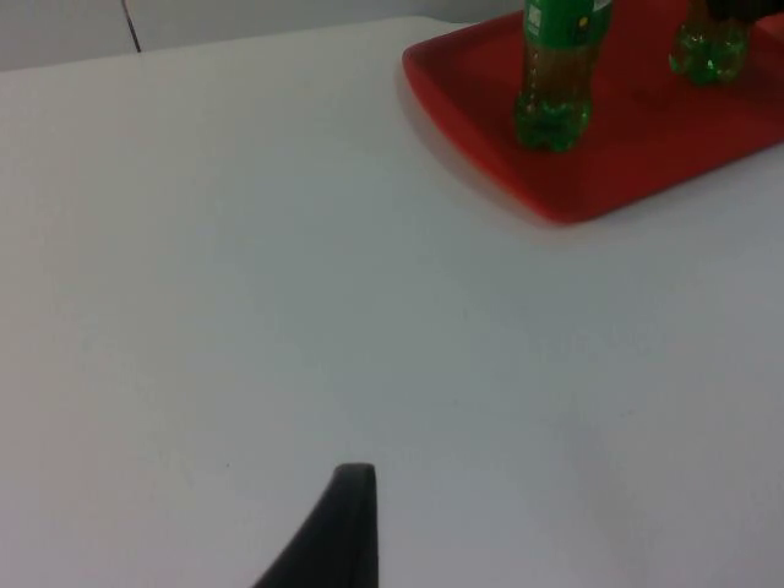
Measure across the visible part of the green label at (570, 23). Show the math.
Actual size ≈ 5.8 cm
Edges: (526, 23), (609, 23)
Apparent size = 609 - 526 = 83 px
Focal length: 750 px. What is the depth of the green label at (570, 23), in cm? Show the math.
Depth = focal length × actual size / apparent size = 750 × 5.8 / 83 = 52.4 cm
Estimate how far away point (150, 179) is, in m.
0.607
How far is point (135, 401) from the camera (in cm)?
47.3
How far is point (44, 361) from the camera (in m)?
0.494
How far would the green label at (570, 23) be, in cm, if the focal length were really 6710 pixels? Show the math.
Depth = focal length × actual size / apparent size = 6710 × 5.8 / 83 = 468.9 cm
